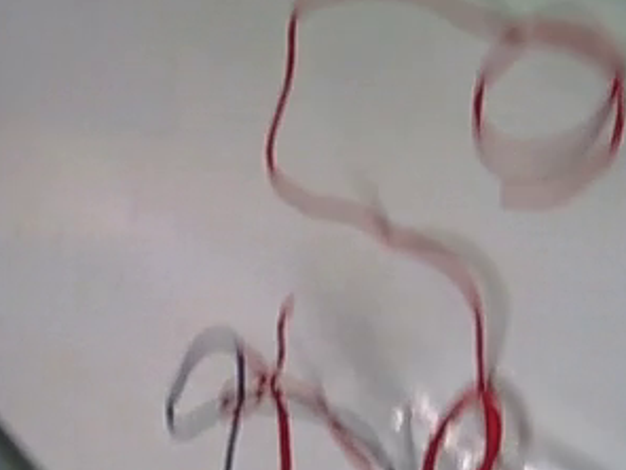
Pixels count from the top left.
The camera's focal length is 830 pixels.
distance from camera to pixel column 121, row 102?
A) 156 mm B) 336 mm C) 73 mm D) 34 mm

B

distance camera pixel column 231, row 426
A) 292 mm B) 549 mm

A

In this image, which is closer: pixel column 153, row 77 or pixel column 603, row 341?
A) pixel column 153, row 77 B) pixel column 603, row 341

B

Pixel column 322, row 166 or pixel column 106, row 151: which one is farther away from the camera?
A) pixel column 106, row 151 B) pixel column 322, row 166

A

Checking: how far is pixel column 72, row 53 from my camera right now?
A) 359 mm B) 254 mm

A

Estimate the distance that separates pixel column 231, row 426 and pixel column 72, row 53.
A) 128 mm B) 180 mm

B

